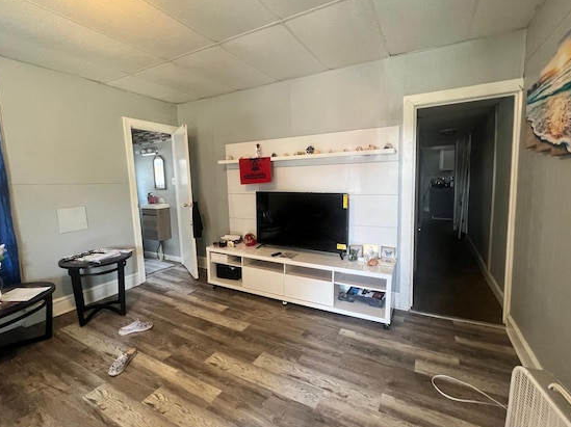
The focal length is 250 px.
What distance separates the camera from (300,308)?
2683 mm

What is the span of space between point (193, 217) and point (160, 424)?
2483 mm

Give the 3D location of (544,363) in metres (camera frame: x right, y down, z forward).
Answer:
(1.61, 0.93, 1.57)

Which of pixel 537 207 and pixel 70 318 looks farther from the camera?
pixel 70 318

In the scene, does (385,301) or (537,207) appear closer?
(537,207)

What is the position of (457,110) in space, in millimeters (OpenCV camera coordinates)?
(2305, -1386, 3350)

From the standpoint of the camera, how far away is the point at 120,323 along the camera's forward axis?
2.49 m

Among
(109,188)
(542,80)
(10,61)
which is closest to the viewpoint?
(542,80)

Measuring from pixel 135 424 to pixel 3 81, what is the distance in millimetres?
2995

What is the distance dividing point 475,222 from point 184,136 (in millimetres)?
4892

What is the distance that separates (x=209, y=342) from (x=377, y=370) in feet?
4.39

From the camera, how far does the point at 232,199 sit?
11.3 feet

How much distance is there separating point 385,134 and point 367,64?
2.34 ft

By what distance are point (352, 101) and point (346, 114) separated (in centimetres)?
14

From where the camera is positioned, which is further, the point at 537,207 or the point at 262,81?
the point at 262,81

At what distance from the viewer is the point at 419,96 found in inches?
89.7

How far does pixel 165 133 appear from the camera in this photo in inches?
143

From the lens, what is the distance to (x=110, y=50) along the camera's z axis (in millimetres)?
2180

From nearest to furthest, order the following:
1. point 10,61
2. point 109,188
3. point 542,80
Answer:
point 542,80, point 10,61, point 109,188

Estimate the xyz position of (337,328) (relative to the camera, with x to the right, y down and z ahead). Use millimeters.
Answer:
(472, 1041, 2297)

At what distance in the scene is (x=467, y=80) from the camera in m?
2.13

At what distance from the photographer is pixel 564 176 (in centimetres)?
138

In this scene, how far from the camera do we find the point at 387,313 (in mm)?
2221
